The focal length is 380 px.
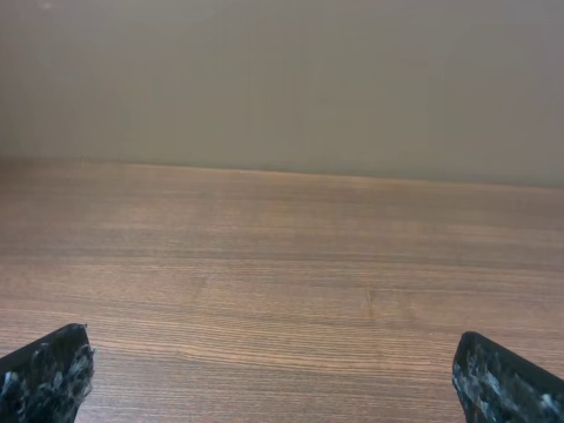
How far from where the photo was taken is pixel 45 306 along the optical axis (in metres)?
0.340

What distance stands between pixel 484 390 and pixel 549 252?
459mm

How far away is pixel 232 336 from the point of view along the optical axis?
320 millimetres

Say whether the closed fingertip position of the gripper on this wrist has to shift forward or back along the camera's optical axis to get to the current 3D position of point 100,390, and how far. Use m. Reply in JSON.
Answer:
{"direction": "forward", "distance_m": 0.175}

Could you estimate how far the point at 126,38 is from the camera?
21.86 inches

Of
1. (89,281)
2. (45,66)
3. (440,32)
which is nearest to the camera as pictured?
(89,281)

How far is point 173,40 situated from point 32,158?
32.6 cm

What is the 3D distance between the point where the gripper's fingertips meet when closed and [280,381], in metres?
0.211

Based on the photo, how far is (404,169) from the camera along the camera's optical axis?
628 millimetres

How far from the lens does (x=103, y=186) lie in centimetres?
55.8

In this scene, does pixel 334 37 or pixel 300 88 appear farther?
pixel 300 88

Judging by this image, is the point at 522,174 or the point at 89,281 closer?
the point at 89,281

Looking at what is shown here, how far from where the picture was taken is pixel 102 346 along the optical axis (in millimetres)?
305

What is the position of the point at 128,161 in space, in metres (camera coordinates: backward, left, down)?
(-0.645, 0.261, -0.085)

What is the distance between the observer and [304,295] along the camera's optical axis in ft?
1.212

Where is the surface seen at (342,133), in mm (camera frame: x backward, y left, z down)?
(-605, -95, -124)

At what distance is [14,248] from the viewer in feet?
1.362

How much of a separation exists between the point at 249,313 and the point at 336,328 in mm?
79

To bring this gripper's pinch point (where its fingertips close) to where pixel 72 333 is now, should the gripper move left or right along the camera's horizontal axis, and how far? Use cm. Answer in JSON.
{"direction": "left", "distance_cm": 4.6}

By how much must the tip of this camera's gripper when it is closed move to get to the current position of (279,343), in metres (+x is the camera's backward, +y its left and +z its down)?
(-0.220, 0.001, 0.076)

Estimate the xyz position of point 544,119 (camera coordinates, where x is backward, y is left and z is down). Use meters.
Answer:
(-0.577, -0.398, -0.140)

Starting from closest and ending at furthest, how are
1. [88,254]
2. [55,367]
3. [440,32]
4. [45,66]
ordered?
[55,367], [88,254], [440,32], [45,66]

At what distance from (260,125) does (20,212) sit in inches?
13.96

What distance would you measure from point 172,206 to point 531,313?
0.427 meters

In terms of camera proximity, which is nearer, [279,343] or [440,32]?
[279,343]

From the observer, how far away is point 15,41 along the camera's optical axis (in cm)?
56.5

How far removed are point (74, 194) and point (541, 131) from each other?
701 mm
